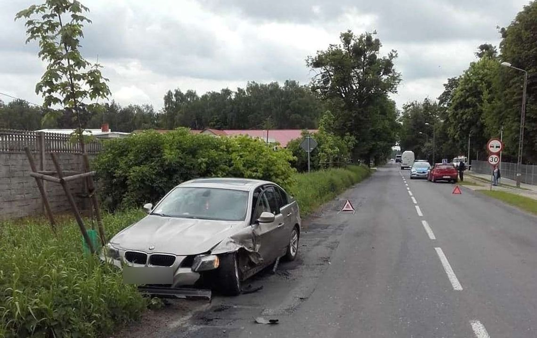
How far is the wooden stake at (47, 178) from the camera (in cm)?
628.5
